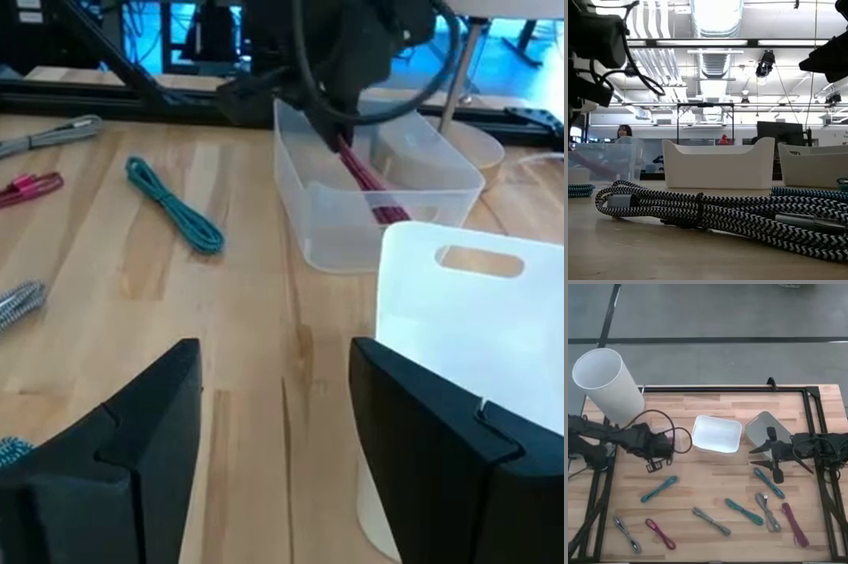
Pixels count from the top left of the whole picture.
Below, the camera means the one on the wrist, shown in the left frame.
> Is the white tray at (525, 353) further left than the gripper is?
No.
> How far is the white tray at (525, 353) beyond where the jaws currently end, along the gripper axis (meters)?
0.222 metres.
